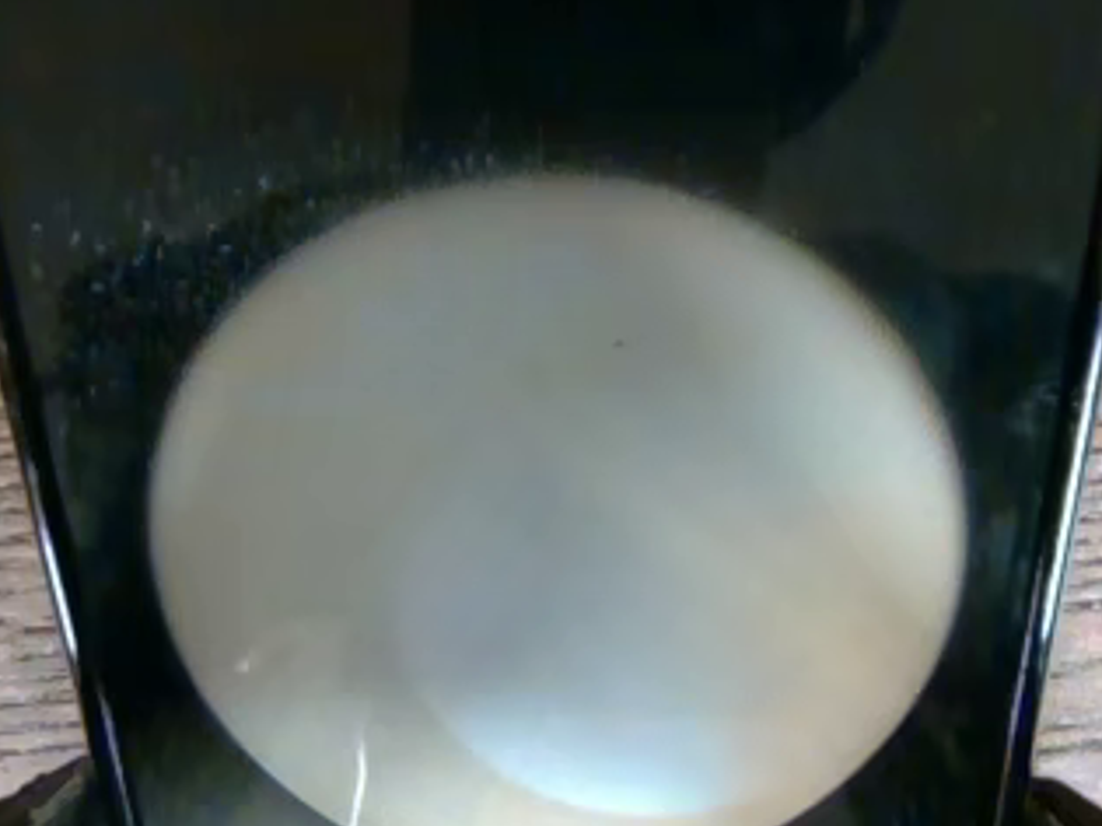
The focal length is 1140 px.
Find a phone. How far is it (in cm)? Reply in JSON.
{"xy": [316, 26], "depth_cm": 6.7}
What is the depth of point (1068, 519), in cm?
8.2
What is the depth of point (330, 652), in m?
0.08
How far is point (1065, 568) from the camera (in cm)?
8.6
